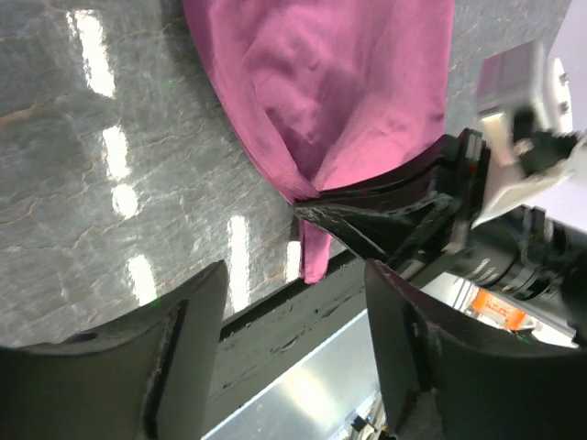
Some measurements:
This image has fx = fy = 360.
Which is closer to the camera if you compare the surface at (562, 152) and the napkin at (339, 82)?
The surface at (562, 152).
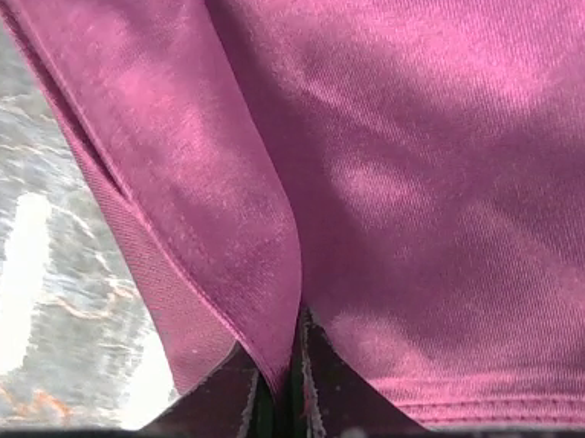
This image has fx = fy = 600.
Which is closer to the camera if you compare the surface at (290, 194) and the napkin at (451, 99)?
The napkin at (451, 99).
